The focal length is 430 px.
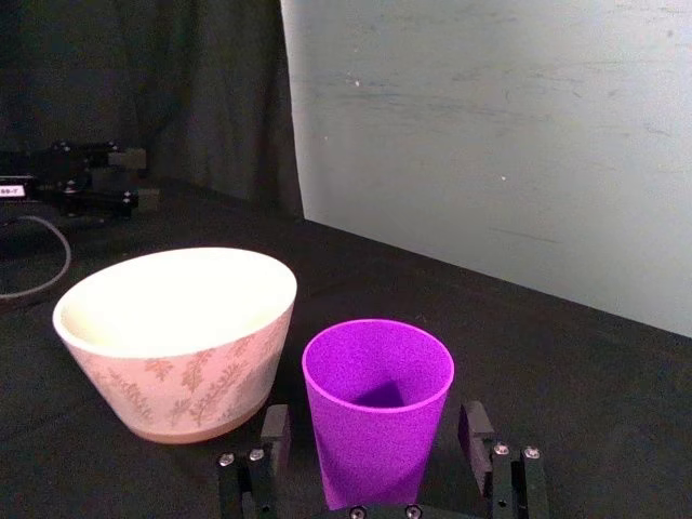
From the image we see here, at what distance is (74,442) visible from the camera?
9.60 inches

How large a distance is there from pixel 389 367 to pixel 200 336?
0.16m

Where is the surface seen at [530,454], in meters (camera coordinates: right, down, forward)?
(0.056, 0.059, 0.129)

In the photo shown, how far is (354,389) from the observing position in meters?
0.21

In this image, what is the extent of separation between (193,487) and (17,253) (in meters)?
0.46

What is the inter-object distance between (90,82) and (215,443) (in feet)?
2.42

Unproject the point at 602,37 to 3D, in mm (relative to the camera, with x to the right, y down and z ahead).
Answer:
(343, -297, 562)

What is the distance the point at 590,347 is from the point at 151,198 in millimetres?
385

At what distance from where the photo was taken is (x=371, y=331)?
0.682ft

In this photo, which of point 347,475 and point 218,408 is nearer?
point 347,475

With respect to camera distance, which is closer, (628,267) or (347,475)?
(347,475)

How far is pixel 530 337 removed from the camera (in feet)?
1.14

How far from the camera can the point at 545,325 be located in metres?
0.36

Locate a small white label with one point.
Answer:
(9, 191)

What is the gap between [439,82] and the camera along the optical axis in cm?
72.5

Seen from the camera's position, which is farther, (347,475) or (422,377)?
(422,377)

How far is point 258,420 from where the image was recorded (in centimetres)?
25.3

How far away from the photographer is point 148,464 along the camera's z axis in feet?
0.75
